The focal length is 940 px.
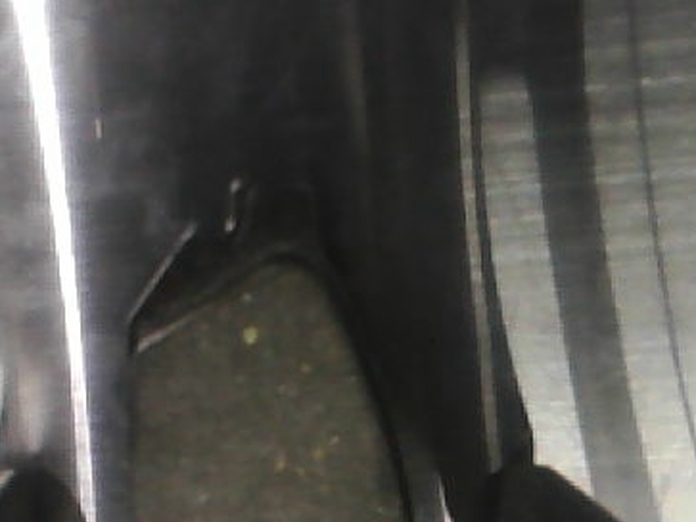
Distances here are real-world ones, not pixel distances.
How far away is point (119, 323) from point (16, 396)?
1.8cm

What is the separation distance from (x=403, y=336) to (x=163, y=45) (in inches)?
1.94

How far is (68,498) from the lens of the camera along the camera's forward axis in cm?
12.8

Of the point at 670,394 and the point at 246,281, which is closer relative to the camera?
the point at 246,281

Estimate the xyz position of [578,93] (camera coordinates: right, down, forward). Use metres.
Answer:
(0.029, -0.021, 0.124)

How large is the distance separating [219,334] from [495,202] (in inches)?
1.61

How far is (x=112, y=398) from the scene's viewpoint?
0.126m

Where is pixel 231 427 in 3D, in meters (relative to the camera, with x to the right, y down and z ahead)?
(-0.014, 0.020, 0.115)

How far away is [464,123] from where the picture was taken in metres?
0.124

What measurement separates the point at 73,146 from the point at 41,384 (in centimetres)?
3.3

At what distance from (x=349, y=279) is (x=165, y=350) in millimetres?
27

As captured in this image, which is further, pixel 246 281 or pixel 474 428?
pixel 474 428

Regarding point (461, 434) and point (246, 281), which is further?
point (461, 434)

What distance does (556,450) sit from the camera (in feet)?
0.437

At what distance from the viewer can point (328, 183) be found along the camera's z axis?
12.3cm

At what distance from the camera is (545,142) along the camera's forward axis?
0.125 m

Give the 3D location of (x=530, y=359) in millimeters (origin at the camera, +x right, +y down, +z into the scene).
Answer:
(24, 13, 131)

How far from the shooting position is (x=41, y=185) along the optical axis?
0.120 m

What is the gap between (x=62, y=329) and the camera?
0.407 feet

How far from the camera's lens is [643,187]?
0.419 feet
